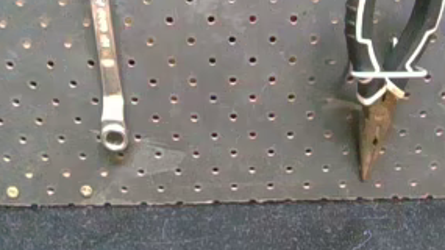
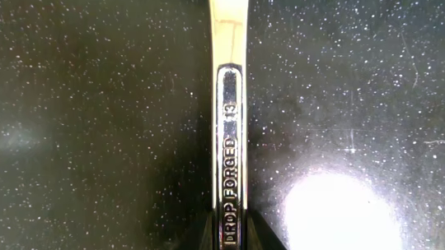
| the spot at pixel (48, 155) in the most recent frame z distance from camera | 10.0 centimetres |
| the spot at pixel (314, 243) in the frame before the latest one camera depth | 32.7 centimetres |
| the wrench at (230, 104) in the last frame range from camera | 9.5 centimetres |
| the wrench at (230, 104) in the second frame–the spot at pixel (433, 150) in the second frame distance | 7.9 centimetres |
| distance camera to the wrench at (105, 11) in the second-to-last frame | 30.9 centimetres |
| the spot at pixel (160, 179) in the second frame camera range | 9.9 centimetres |
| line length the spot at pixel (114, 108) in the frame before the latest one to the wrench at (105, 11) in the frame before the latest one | 6.2 centimetres |
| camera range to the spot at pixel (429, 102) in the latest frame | 10.1 centimetres |
